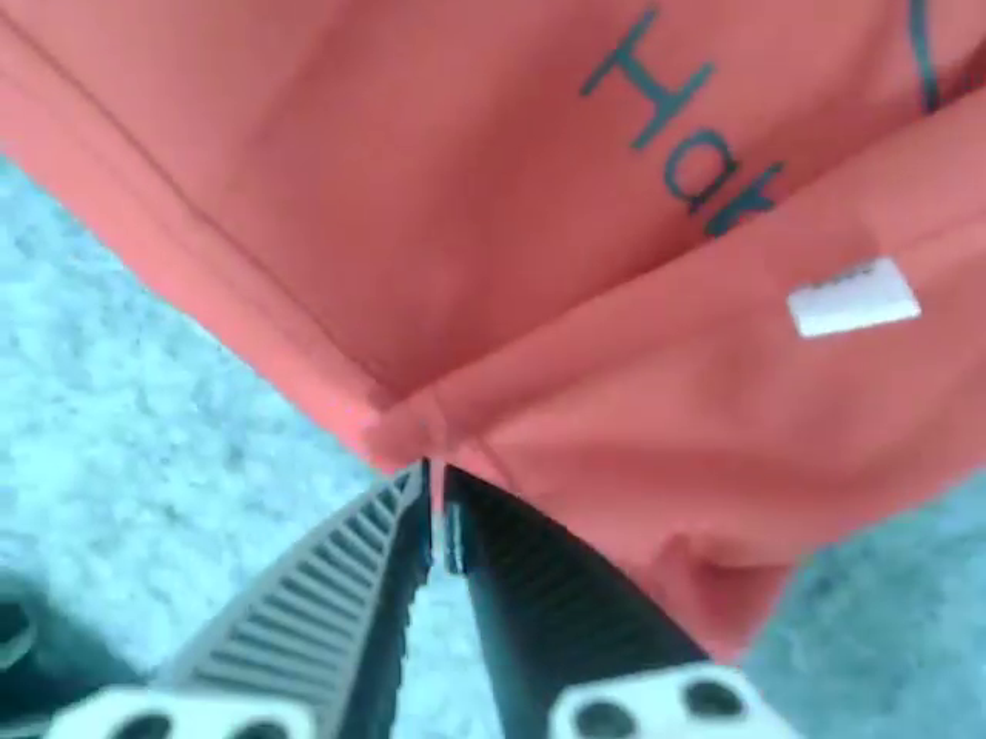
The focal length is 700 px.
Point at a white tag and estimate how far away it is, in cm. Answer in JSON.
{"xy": [852, 297], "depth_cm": 13.1}
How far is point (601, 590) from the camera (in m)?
0.099
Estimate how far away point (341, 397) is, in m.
0.150
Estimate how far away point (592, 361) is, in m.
0.144
